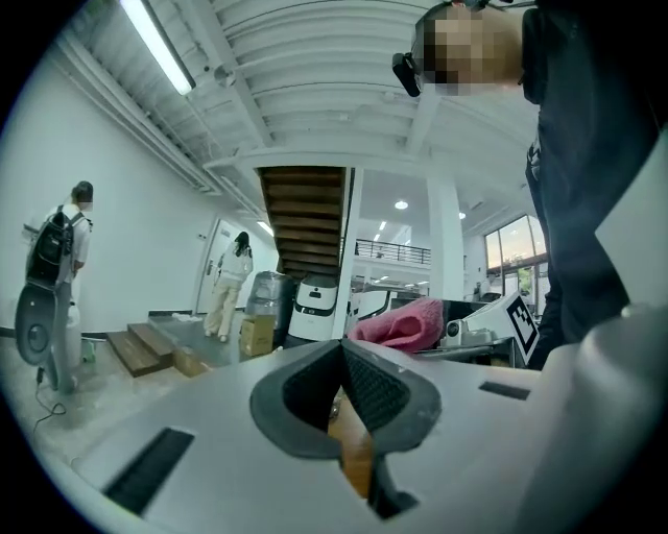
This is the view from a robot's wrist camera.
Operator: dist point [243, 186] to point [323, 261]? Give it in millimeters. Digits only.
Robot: 2095
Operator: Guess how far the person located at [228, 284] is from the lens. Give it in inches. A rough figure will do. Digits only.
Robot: 78
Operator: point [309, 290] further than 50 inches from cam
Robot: Yes
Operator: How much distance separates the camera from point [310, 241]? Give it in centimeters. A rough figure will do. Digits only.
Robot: 302
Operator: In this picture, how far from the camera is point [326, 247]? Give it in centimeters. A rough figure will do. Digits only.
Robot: 304
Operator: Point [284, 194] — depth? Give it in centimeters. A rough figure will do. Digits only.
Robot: 232
